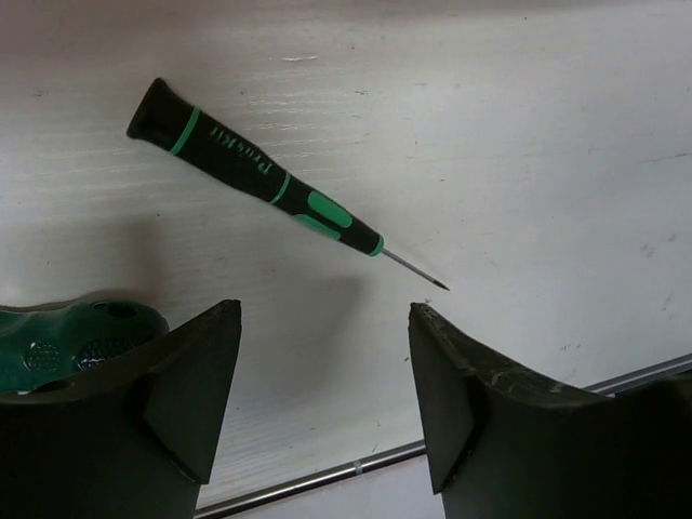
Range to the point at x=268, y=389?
197 millimeters.

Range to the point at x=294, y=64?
138 millimeters.

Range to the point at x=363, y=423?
230 millimeters.

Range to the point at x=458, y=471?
87 millimeters.

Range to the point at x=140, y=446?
78 millimeters.

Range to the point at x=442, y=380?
100 millimeters.

